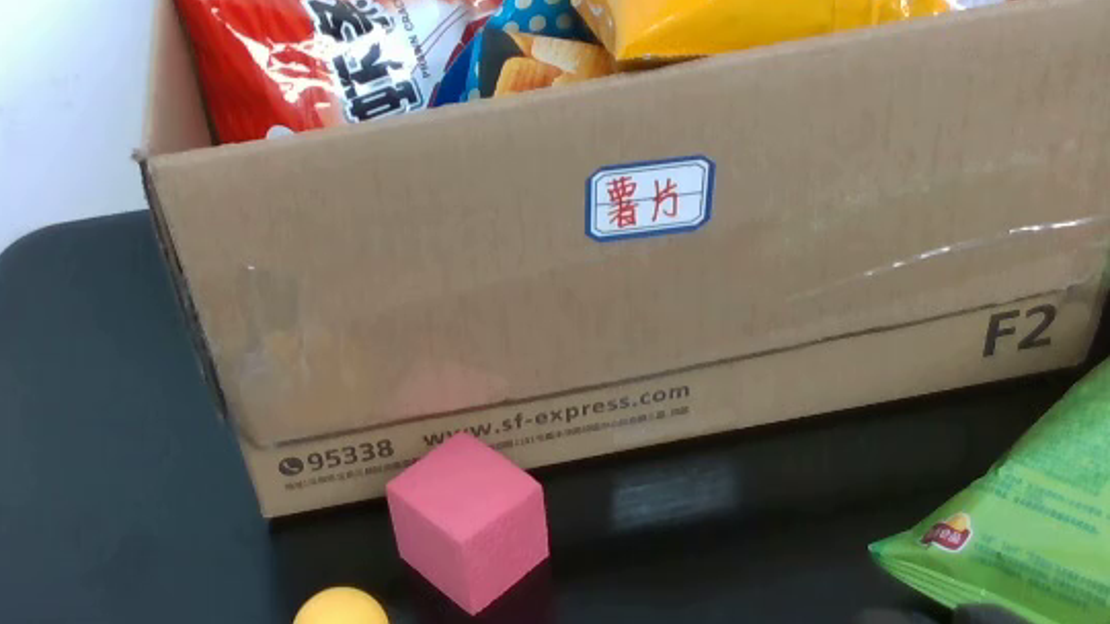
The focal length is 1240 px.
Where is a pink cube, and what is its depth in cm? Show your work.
Position in the image: (464, 508)
Endpoints: (423, 460), (517, 579)
Apparent span = √((517 − 423)² + (579 − 460)²) = 152 px
Real span ≈ 4.8 cm
Distance = focal length × real span ÷ apparent span = 1240 × 4.8 ÷ 152 = 39.2 cm
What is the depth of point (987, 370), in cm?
43.8
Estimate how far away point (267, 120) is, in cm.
44.2
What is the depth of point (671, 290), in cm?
38.6
